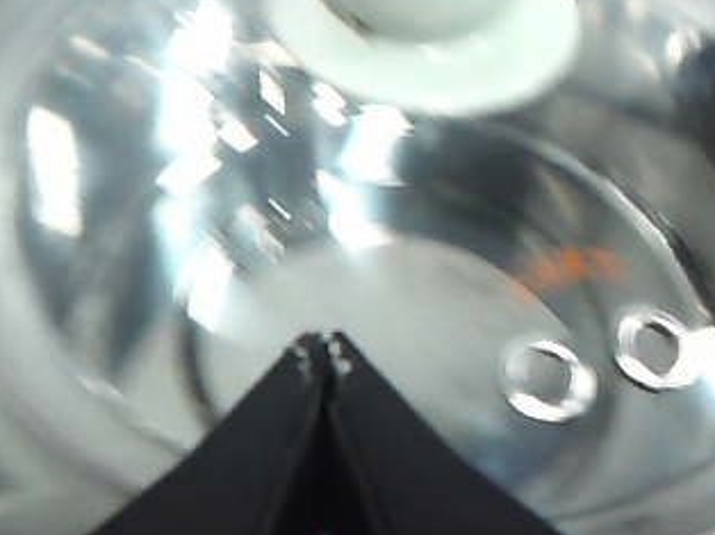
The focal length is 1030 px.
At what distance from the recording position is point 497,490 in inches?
3.67

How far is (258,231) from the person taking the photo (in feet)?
1.143

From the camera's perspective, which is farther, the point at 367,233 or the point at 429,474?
the point at 367,233

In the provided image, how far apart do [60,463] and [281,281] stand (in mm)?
164

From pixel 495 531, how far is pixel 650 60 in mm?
250

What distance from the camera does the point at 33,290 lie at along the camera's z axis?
0.223m

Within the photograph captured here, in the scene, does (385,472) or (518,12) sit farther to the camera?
(518,12)

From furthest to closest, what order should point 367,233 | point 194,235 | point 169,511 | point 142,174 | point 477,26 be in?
point 367,233, point 194,235, point 142,174, point 477,26, point 169,511

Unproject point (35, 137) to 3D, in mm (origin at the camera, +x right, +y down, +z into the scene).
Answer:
(-84, -34, 267)

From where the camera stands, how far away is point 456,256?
0.359 m

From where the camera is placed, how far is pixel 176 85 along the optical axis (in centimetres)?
31.1

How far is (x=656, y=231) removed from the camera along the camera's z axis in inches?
13.12

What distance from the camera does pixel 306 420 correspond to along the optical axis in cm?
10.9

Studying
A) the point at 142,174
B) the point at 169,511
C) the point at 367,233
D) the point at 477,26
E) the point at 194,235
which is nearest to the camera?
the point at 169,511

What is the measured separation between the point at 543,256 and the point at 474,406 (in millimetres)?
61

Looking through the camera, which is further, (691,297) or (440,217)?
(440,217)

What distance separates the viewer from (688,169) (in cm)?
31.5

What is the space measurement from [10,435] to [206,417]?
11.4 centimetres

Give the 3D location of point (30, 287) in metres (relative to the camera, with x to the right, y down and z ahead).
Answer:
(-0.071, 0.004, 0.224)

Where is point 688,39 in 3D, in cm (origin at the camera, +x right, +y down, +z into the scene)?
(9.7, -6.7, 30.0)

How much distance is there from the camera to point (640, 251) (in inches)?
13.24
